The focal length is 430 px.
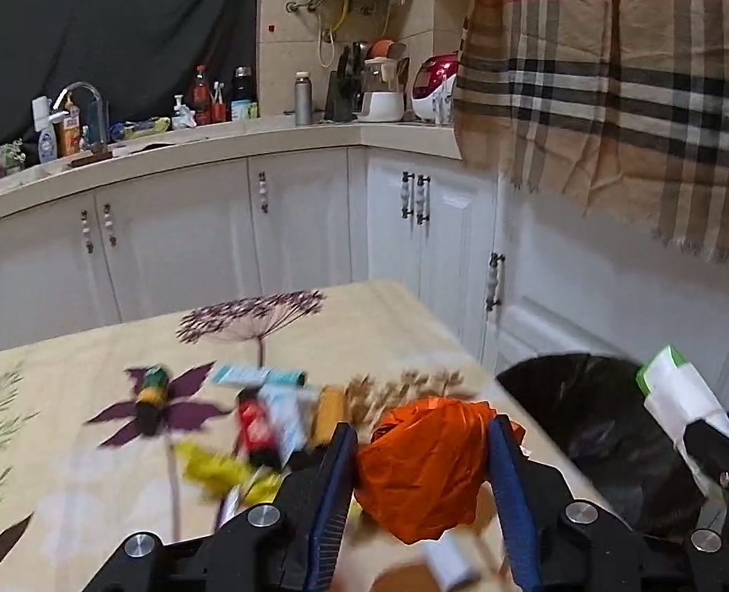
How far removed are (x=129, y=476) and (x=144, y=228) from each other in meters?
0.95

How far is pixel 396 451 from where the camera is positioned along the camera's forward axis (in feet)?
0.35

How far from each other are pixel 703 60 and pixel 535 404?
1.510ft

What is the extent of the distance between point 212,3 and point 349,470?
6.043 feet

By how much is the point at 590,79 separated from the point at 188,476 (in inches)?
23.20

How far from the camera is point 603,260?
0.56 meters

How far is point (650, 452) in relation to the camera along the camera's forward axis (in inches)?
14.95

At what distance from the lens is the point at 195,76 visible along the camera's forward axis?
56.26 inches

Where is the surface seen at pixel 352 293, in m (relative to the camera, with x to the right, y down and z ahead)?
(-0.014, -0.003, 0.491)

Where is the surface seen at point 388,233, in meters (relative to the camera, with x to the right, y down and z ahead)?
(0.066, -0.173, 1.179)

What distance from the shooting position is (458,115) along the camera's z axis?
2.083 feet

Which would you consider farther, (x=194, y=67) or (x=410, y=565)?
(x=194, y=67)

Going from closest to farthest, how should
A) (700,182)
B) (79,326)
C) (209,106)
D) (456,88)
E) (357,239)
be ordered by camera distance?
(700,182) → (456,88) → (79,326) → (357,239) → (209,106)

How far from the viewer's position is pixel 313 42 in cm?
149.8

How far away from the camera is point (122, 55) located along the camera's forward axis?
1279 millimetres

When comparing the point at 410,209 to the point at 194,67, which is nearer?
the point at 410,209

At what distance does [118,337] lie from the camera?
429 millimetres
